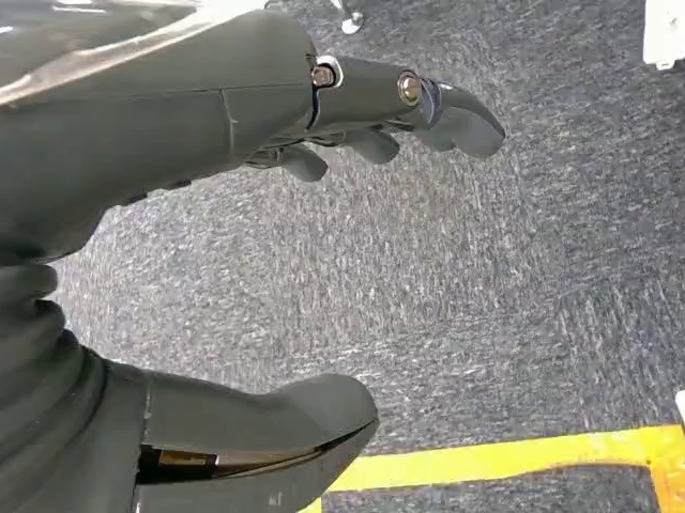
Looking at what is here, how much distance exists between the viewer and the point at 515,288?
62.2 cm

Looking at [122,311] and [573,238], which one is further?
[122,311]

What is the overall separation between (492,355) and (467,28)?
0.56 metres

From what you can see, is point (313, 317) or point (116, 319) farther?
point (116, 319)

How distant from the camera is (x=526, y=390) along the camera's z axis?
57.8cm

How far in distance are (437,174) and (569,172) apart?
199 mm

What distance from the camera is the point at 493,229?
2.173 ft

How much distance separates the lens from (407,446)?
638 millimetres

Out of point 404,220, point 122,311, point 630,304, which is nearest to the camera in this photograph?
point 630,304

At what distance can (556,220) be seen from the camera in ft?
2.04

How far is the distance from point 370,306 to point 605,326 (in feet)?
1.10

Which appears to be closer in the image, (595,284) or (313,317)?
(595,284)

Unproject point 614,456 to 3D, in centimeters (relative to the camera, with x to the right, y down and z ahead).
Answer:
(31.7, 23.4, 50.9)

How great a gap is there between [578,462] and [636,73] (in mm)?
534

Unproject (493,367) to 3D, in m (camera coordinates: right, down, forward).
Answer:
(0.205, 0.150, 0.607)

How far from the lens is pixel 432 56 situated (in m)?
0.81

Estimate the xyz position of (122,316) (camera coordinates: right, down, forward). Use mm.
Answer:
(-483, 134, 1038)

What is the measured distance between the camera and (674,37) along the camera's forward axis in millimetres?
582

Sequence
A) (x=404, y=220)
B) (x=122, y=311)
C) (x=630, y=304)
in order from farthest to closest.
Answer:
(x=122, y=311) > (x=404, y=220) > (x=630, y=304)

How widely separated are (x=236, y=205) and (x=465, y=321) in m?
0.53

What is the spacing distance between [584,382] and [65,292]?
116.2 cm

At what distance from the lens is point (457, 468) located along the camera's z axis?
1.950 ft

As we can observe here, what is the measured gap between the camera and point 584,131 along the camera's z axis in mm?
635
